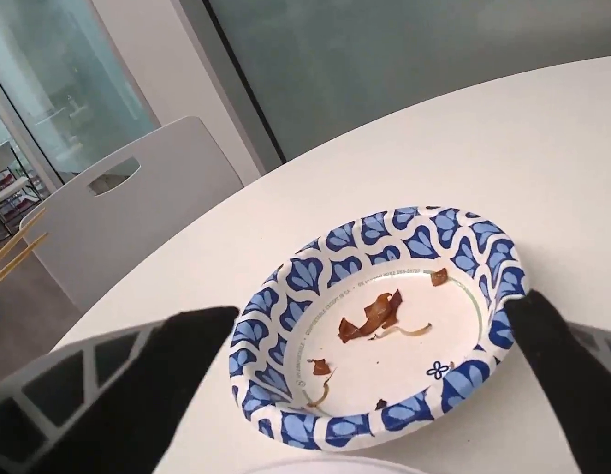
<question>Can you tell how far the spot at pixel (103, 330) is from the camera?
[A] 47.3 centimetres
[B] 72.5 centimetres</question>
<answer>[A]</answer>
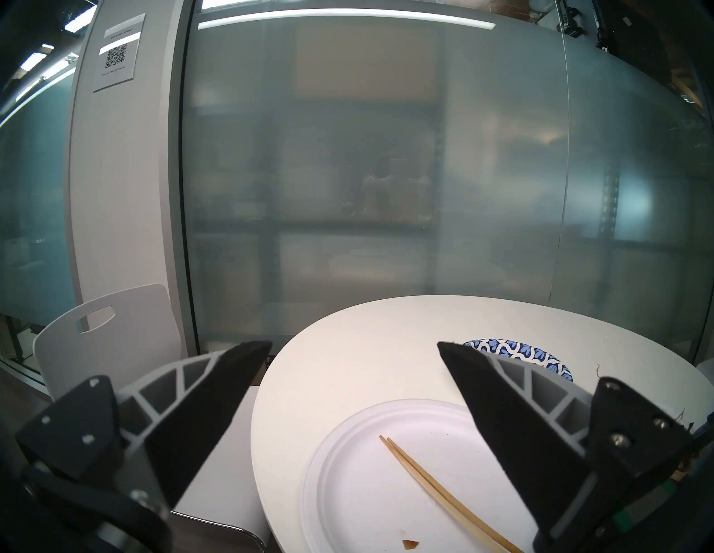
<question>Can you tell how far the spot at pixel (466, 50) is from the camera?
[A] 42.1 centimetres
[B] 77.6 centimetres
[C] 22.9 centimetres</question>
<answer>[B]</answer>
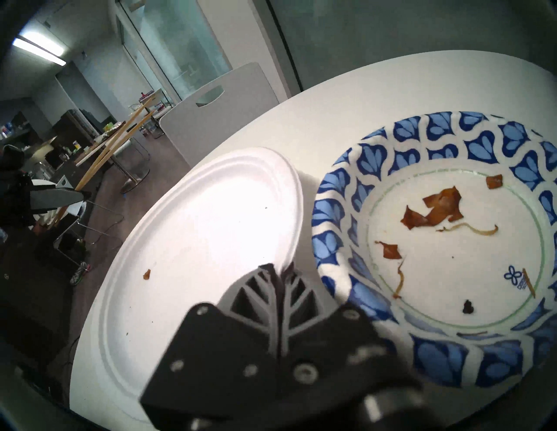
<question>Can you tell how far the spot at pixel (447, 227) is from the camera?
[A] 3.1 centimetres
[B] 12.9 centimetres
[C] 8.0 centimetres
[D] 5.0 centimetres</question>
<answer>[B]</answer>
